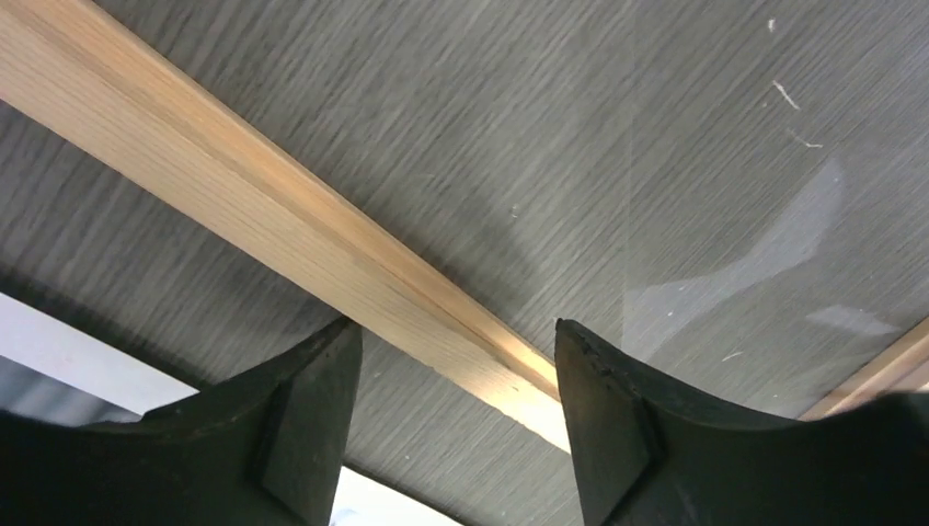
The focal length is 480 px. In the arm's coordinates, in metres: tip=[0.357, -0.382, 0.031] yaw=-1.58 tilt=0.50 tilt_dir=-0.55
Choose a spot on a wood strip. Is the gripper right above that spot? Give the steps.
Wood strip: pixel (88, 81)
Where the gripper would land: (456, 322)
Offset right in the image ~ -0.073 m
Offset up in the image ~ 0.074 m
Image right, in the arm's axes = (cos(yaw), sin(yaw)) = (cos(-1.58), sin(-1.58)) = (-0.009, -1.000)
Image up, in the arm's axes = (-sin(yaw), cos(yaw)) = (1.000, -0.009)
Move = offset right * image right + offset up * image up = -0.073 * (-0.009, -1.000) + 0.074 * (1.000, -0.009) = (0.075, 0.072) m
New position = tip + move = (0.357, -0.382) + (0.075, 0.072) = (0.432, -0.310) m
Distance to move = sqrt(0.075**2 + 0.072**2) = 0.104 m
Lined up (within 0.02 m)? 0.104 >= 0.02, so no
